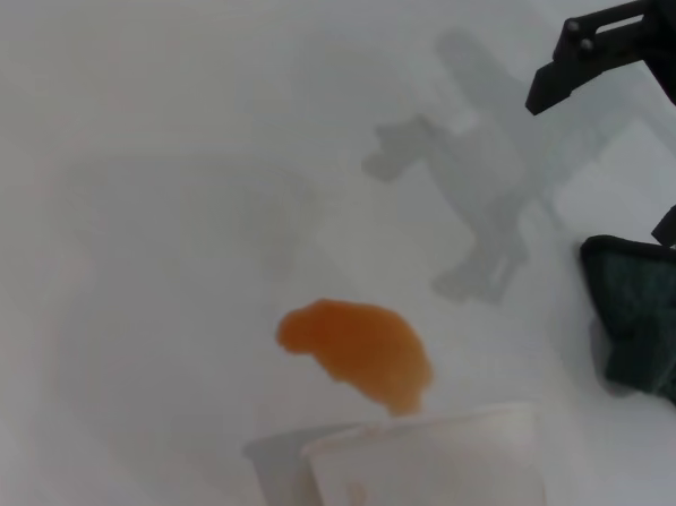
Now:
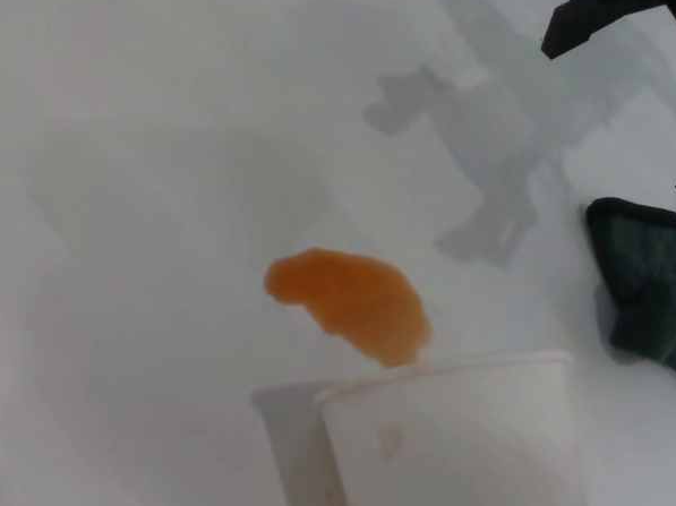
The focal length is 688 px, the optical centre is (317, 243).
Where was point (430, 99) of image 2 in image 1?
[426, 146]
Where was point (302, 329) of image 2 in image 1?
[311, 378]
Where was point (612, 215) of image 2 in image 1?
[604, 253]
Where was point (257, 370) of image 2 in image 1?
[270, 420]
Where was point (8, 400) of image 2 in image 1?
[43, 459]
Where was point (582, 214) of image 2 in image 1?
[576, 251]
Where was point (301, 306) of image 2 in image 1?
[310, 355]
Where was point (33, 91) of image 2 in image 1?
[57, 164]
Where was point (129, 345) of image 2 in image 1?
[151, 402]
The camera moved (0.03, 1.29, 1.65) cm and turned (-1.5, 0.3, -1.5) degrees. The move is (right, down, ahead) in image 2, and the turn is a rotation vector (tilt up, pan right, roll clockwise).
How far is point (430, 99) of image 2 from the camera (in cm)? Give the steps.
In image 1: (426, 146)
Lens distortion: small
With the camera's turn undone = (426, 146) rotated by (1.5, -0.3, 1.5) degrees = (425, 131)
Shift in y = 131 - 99 = 32 px
Pixels from centre = 131 - 243 = -112 px
Depth = (focal length * move down - pixels from centre * move ahead) / shift = (688 * 1.29 - (-112) * 1.65) / 32 = (887.52 - (-184.8)) / 32 = 1072.32 / 32 = 33.5 cm
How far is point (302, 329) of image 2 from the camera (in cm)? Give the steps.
In image 1: (311, 378)
Lens distortion: small
With the camera's turn undone = (311, 378) rotated by (1.5, -0.3, 1.5) degrees = (304, 359)
Shift in y = 359 - 329 = 30 px
Pixels from centre = 359 - 243 = 116 px
Depth = (focal length * move down - pixels from centre * move ahead) / shift = (688 * 1.29 - 116 * 1.65) / 30 = (887.52 - 191.4) / 30 = 696.12 / 30 = 23.2 cm
